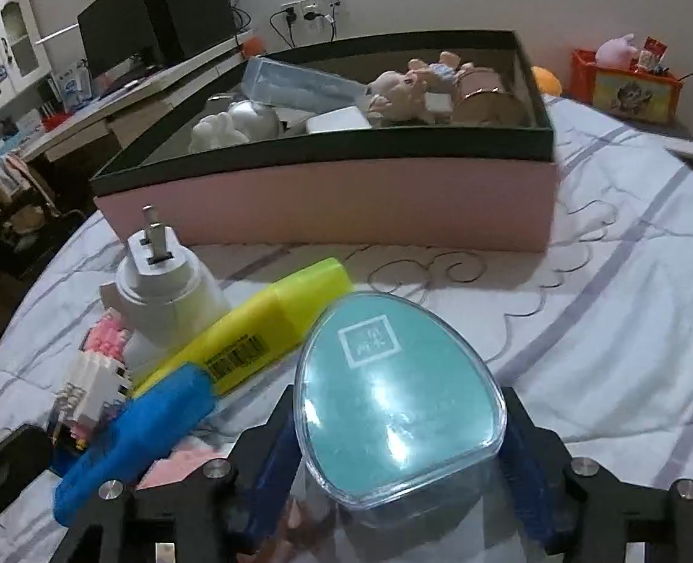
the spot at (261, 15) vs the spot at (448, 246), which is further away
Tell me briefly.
The spot at (261, 15), I'd say.

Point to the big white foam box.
I can't tell, because I don't see any big white foam box.

